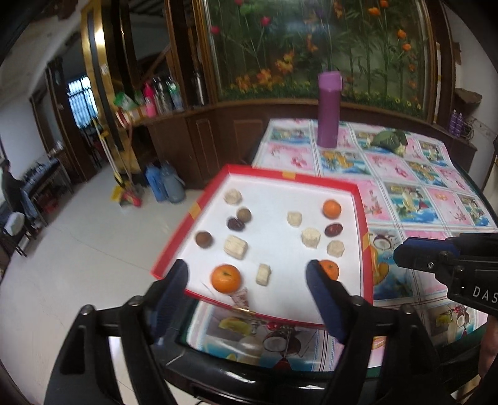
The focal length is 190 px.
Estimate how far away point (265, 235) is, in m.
0.28
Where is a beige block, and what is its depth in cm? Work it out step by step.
Position in the image: (263, 274)
Endpoints: (260, 285), (266, 264)
Size in pixels = √((266 − 260)² + (285 − 264)²) = 22 px
True size ≈ 2.5 cm
Depth = focal length × true size / size in pixels = 190 × 2.5 / 22 = 21.6 cm
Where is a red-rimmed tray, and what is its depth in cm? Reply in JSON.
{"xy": [361, 218], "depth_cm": 26.6}
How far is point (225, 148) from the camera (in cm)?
157.7
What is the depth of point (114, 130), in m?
1.54
